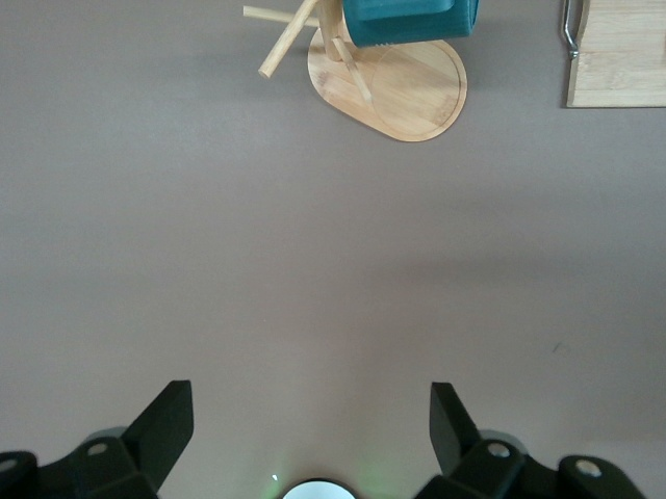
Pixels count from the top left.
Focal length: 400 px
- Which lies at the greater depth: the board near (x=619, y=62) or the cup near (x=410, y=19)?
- the board
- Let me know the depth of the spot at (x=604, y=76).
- 20.5 inches
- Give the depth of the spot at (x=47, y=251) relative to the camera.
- 24.1 inches
